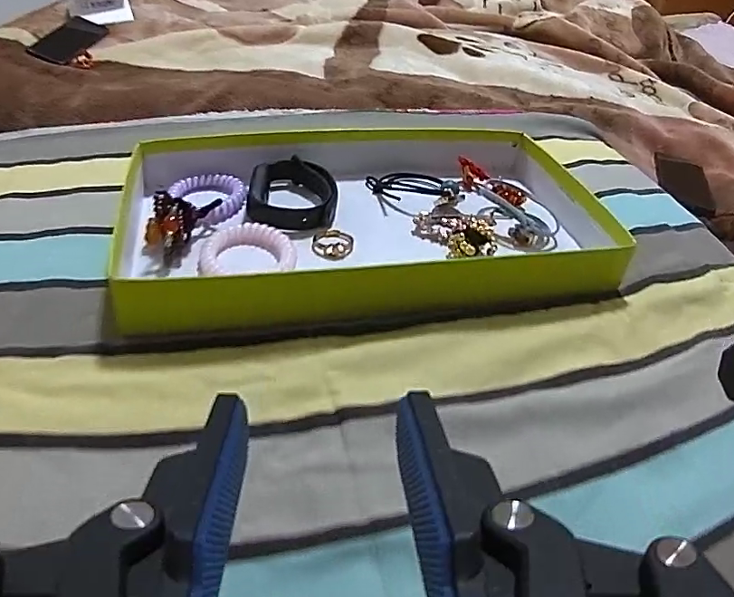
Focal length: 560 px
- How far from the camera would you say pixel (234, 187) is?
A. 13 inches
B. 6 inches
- A.
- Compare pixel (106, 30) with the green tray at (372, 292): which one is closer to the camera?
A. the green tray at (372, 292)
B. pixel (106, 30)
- A.
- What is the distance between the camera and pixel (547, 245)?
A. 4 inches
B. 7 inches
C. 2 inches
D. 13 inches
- D.
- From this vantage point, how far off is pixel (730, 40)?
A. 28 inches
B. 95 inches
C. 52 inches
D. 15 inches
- C.
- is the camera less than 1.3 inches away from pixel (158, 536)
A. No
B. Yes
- A.
